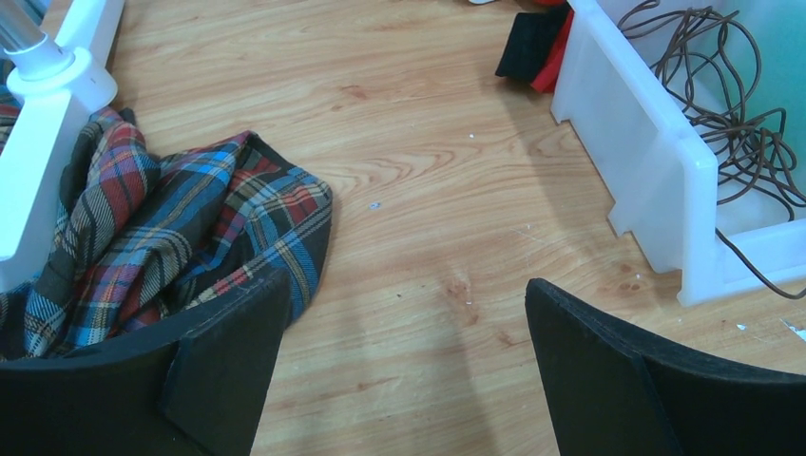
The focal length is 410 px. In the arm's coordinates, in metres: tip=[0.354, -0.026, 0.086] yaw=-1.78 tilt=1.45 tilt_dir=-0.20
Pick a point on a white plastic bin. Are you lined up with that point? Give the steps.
White plastic bin: pixel (653, 159)
Where the gripper would land if lowered vertically: (425, 346)
Offset right in the picture ≈ 0.109 m
Offset up in the picture ≈ 0.064 m
Picture right, in the arm's axes = (cos(yaw), sin(yaw)) = (cos(-1.78), sin(-1.78)) = (-0.208, -0.978)
Picture up, in the arm's axes = (-sin(yaw), cos(yaw)) = (0.978, -0.208)
Move = offset right · picture right + offset up · picture up = 0.109 · (-0.208, -0.978) + 0.064 · (0.978, -0.208) = (0.040, -0.120) m
New position = tip + move = (0.354, -0.026) + (0.040, -0.120) = (0.394, -0.146) m
Distance to move = √(0.040² + (-0.120)²) = 0.126 m
Lined up (within 0.02 m)? 0.126 ≥ 0.02, so no
